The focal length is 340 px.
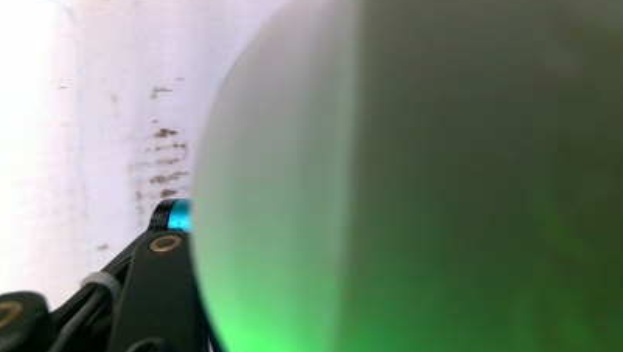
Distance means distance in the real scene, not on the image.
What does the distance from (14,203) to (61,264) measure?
0.185ft

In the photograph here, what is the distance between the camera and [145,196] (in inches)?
9.94

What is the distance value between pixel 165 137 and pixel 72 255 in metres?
0.109

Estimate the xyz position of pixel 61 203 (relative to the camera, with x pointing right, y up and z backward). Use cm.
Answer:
(-18.5, -2.1, -25.0)

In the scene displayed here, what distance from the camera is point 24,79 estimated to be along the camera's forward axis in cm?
25.5

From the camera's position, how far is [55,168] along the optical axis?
0.251m

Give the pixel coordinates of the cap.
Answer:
(421, 177)

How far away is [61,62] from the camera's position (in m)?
0.257

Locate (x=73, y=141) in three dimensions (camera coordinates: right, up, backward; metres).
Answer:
(-0.178, 0.026, -0.253)

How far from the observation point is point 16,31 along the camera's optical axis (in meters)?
0.257

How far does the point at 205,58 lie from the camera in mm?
262

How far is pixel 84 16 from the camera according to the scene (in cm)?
26.0

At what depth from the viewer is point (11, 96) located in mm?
254

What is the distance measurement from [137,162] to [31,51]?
11.7 cm

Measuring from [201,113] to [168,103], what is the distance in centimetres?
2.6
